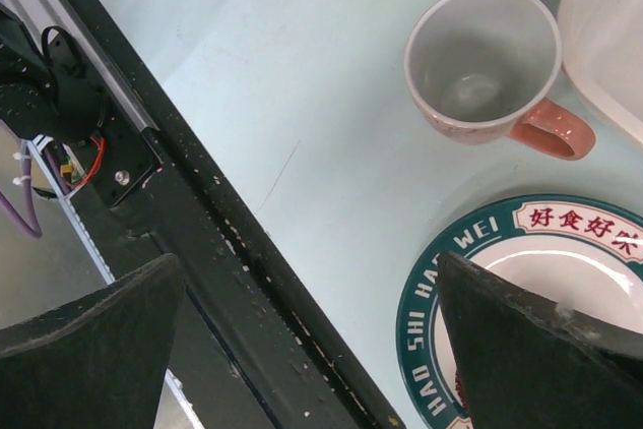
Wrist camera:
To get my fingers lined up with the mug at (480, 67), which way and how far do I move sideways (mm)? Right 122 mm.
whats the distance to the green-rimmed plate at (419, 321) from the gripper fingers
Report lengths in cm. Approx. 19.9 cm.
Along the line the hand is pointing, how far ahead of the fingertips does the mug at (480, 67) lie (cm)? Approx. 19.4 cm.
